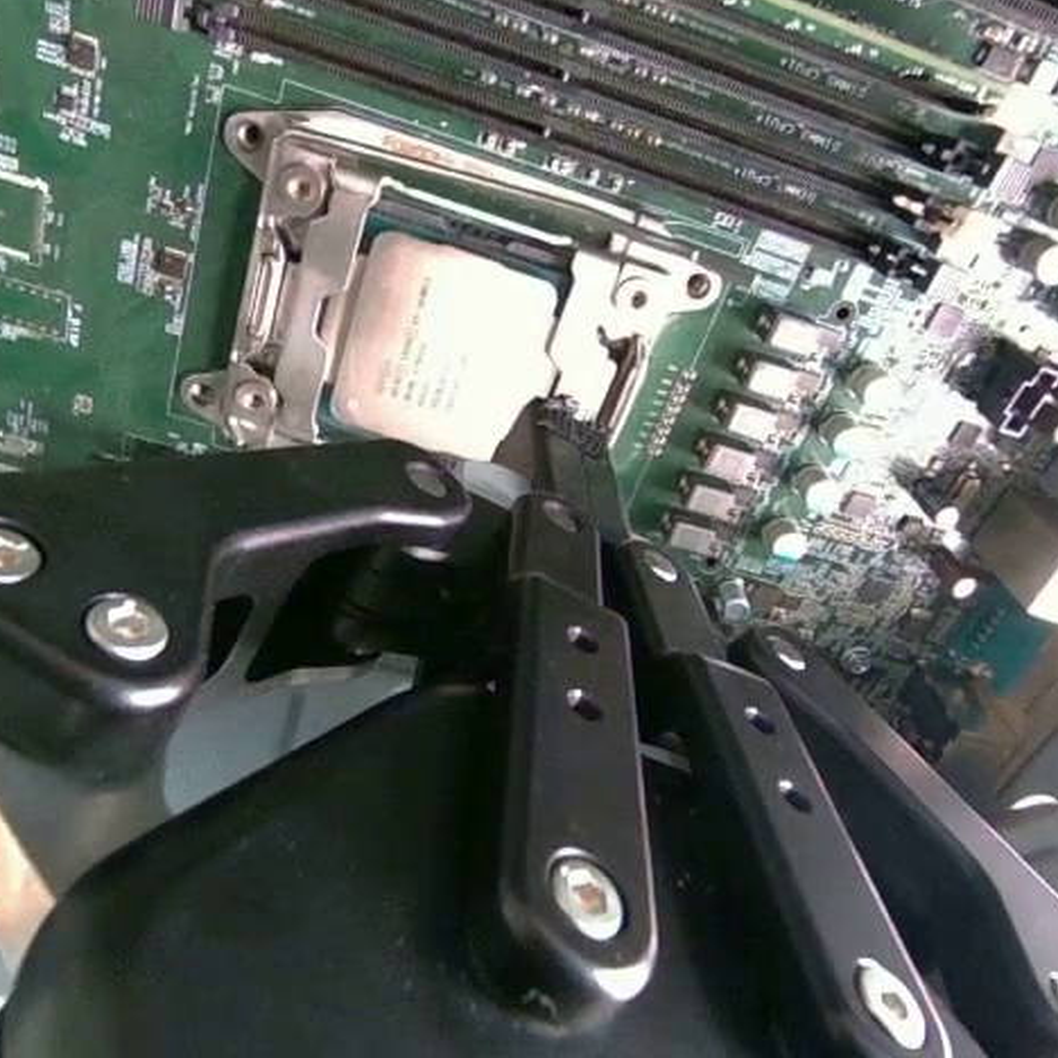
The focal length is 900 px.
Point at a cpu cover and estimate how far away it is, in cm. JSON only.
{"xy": [661, 292], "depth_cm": 18.2}
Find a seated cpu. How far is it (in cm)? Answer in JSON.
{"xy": [444, 356], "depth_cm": 18.5}
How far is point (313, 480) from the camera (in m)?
0.102
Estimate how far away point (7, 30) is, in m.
0.163
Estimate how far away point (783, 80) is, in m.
0.164
